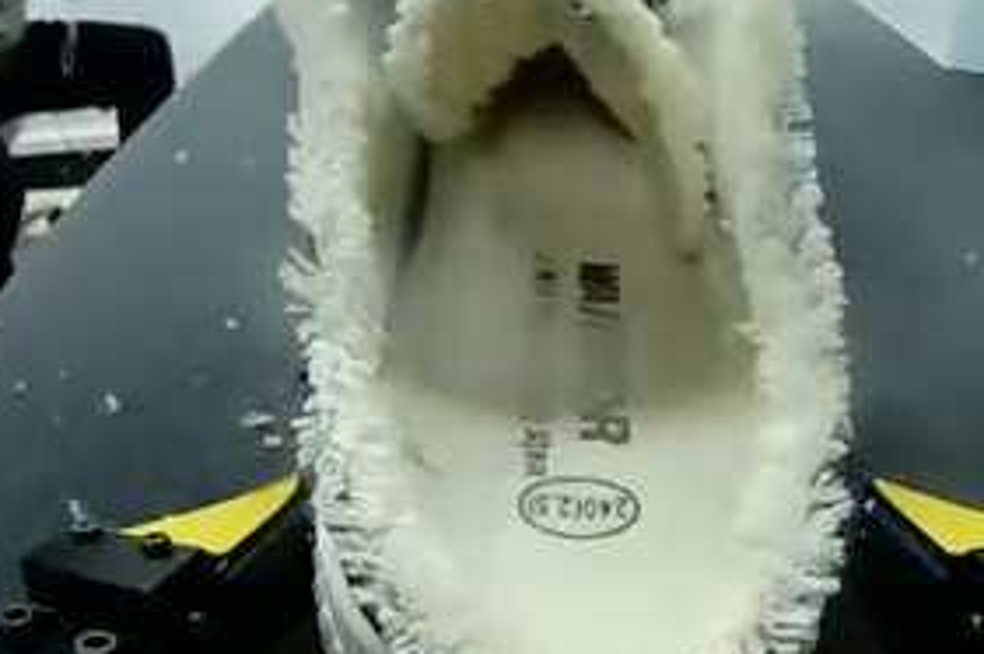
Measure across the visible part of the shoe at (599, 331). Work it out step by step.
Real size ≈ 7.1 cm
Endpoints: (303, 350), (842, 316)
Size in pixels = √((842 − 303)² + (350 − 316)²) = 540 px
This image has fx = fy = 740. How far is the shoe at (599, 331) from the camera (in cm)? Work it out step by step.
Distance = focal length × real size ÷ size in pixels = 740 × 7.1 ÷ 540 = 9.7 cm
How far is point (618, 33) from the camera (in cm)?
12.8
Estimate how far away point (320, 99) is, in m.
0.105
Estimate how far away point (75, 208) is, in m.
0.205
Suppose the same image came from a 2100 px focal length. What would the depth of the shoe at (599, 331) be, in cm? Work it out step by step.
Distance = focal length × real size ÷ size in pixels = 2100 × 7.1 ÷ 540 = 27.6 cm
